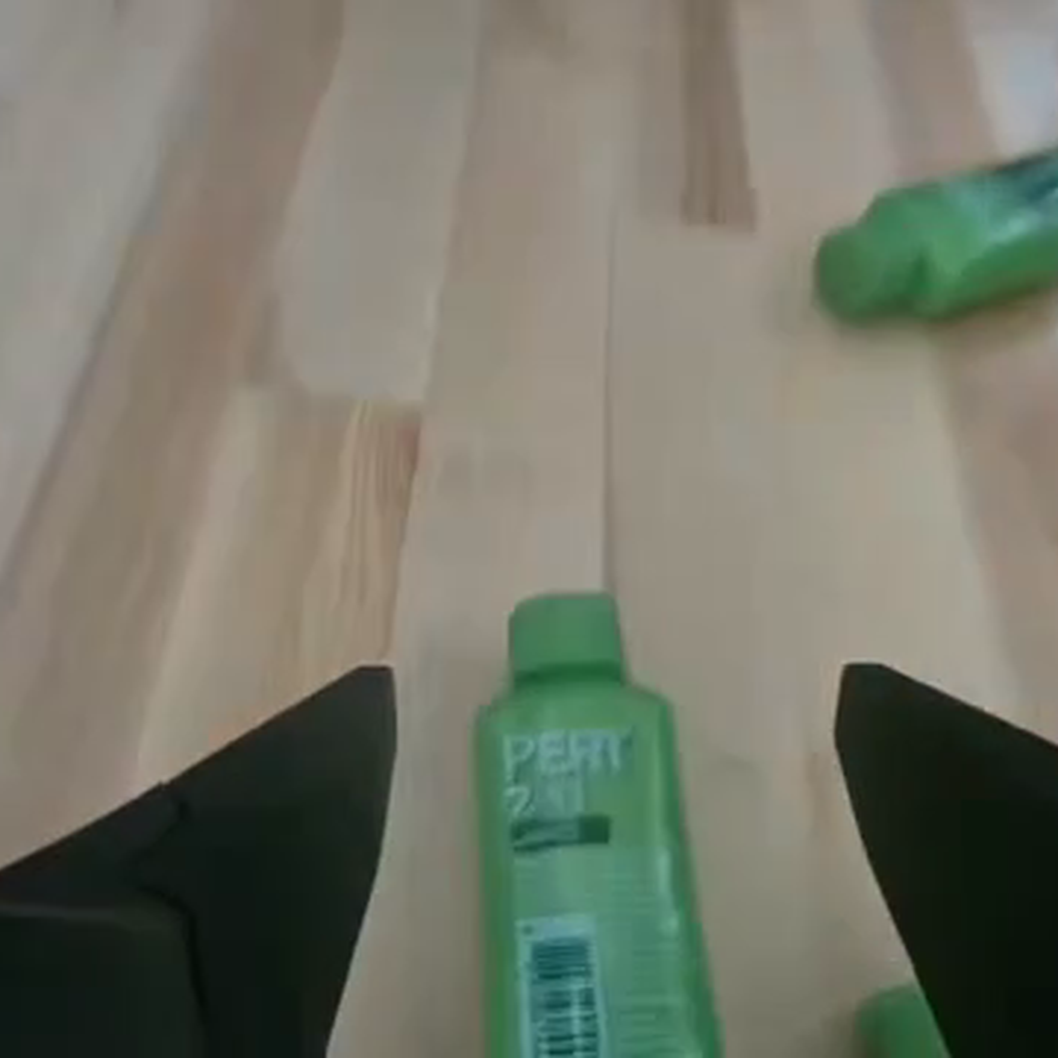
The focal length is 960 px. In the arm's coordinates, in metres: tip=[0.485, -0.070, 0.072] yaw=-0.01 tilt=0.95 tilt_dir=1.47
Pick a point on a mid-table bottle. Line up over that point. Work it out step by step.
Mid-table bottle: at (583, 856)
Going straight down, the gripper lands at: (565, 850)
Gap right in the image ≈ 0.003 m
Gap up in the image ≈ -0.001 m
Image right, in the arm's axes = (cos(yaw), sin(yaw)) = (cos(-0.01), sin(-0.01)) = (1.000, -0.010)
Image up, in the arm's axes = (-sin(yaw), cos(yaw)) = (0.010, 1.000)
Move = gap right · image right + gap up · image up = 0.003 · (1.000, -0.010) + (-0.001) · (0.010, 1.000) = (0.003, -0.001) m
Target = tip + move = (0.485, -0.070) + (0.003, -0.001) = (0.488, -0.071) m
Length of the move = √(0.003² + (-0.001)²) = 0.003 m
Lined up before the move (within 0.02 m)? 0.003 < 0.02, so yes
